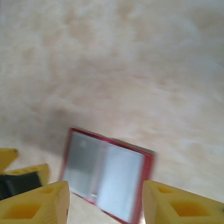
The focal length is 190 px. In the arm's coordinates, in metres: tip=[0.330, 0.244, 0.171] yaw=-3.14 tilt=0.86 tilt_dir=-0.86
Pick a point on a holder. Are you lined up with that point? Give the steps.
Holder: pixel (104, 176)
Going straight down, the gripper lands at: (188, 166)
Offset right in the image: about -0.117 m
Offset up in the image: about -0.021 m
Image right, in the arm's axes = (cos(yaw), sin(yaw)) = (cos(-3.14), sin(-3.14)) = (-1.000, -0.002)
Image up, in the arm's axes = (-sin(yaw), cos(yaw)) = (0.002, -1.000)
Move = offset right * image right + offset up * image up = -0.117 * (-1.000, -0.002) + (-0.021) * (0.002, -1.000) = (0.117, 0.021) m
New position = tip + move = (0.330, 0.244) + (0.117, 0.021) = (0.447, 0.265) m
Distance to move = sqrt(0.117^2 + 0.021^2) = 0.119 m
Lined up (within 0.02 m)? 0.119 >= 0.02, so no
